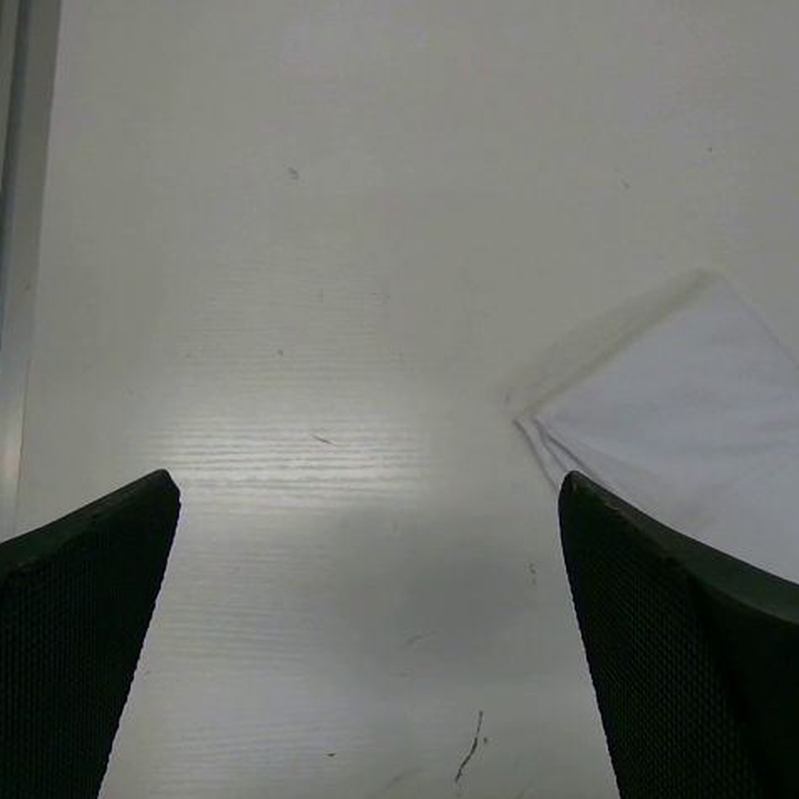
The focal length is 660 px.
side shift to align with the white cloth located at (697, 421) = right 19.2 cm
